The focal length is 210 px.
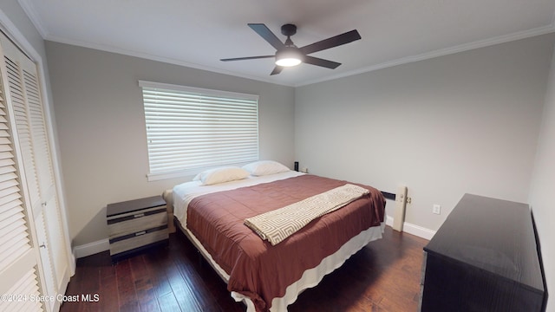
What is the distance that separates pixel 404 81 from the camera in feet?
9.24

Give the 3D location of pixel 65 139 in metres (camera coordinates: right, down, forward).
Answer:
(-2.28, -0.17, 2.22)

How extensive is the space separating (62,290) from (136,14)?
7.94 ft

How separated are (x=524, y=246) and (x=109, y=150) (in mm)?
3701

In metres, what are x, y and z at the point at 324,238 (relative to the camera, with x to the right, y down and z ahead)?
(0.39, 0.69, 1.71)

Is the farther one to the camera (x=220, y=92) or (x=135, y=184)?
(x=220, y=92)

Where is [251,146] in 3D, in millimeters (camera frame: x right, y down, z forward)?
(-479, -187, 3859)

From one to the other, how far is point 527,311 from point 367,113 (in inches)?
107

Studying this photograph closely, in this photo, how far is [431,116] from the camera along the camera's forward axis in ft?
8.63

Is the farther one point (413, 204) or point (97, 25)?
point (413, 204)

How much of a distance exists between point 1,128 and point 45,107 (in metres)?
1.07

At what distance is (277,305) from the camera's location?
4.72 feet

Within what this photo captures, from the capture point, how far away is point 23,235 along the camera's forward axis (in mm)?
1192

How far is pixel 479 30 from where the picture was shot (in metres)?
1.97

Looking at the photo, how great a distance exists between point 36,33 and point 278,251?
2821mm

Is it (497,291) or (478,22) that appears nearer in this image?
(497,291)

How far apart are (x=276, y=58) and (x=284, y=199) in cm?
140

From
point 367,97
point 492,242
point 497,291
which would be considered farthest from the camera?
point 367,97

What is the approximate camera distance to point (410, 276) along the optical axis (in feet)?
6.72

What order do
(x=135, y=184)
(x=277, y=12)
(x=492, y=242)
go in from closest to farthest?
1. (x=492, y=242)
2. (x=277, y=12)
3. (x=135, y=184)

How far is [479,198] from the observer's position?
202 centimetres

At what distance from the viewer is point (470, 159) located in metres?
2.40

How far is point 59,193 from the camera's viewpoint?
2021mm
